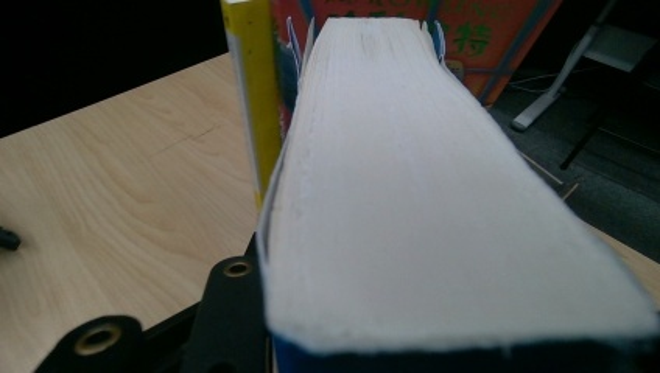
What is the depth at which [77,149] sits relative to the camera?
1.376 ft

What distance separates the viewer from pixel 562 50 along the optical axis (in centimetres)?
163.5

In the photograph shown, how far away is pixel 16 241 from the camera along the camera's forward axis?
32.3cm

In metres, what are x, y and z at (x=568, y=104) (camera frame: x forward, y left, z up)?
(1.704, -1.223, 0.421)

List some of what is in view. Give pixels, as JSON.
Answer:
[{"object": "blue book", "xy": [405, 179]}, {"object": "red cover", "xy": [466, 39]}]

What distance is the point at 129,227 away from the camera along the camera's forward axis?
13.90 inches

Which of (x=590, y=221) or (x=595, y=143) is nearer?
(x=590, y=221)

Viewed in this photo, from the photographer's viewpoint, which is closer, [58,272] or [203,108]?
[58,272]

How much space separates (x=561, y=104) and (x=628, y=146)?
350 mm

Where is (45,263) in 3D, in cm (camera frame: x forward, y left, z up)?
(32.2, 27.2, -7.3)

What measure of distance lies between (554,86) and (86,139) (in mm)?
1892

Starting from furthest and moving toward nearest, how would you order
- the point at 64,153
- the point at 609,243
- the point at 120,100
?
the point at 120,100 → the point at 64,153 → the point at 609,243

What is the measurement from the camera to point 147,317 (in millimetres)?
296

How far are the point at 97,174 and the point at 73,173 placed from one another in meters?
0.028

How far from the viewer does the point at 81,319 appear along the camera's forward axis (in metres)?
0.291

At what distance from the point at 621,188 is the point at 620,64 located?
540mm

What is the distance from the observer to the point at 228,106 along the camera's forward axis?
19.49 inches

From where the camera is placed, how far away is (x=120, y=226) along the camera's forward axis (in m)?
0.354
